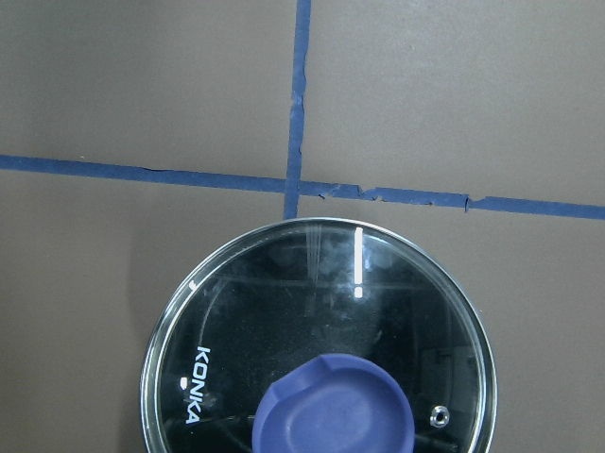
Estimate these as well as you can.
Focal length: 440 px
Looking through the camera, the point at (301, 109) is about 31.4 cm away.
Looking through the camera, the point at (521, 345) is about 31.6 cm away.
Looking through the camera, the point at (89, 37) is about 30.8 cm away.
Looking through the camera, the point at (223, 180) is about 30.9 cm away.
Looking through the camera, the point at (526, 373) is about 31.5 cm away.
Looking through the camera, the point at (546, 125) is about 32.2 cm away.
